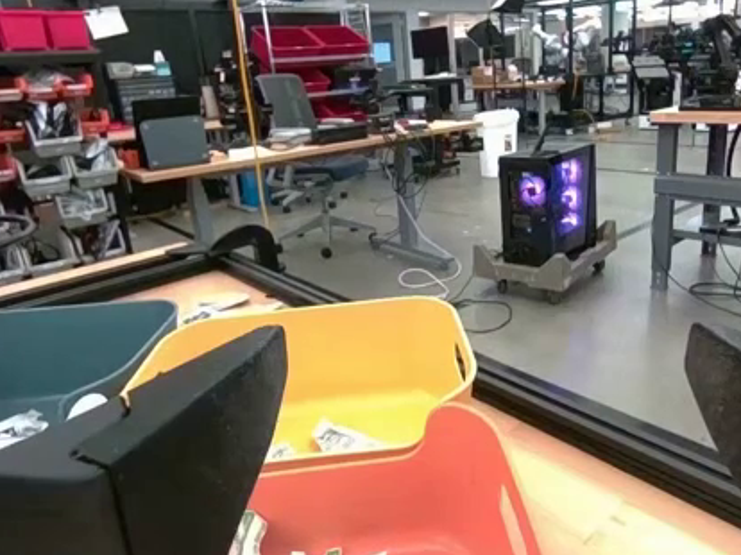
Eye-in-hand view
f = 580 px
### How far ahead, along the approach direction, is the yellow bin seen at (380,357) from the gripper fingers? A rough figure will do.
11 inches.

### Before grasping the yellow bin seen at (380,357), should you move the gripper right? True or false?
False.

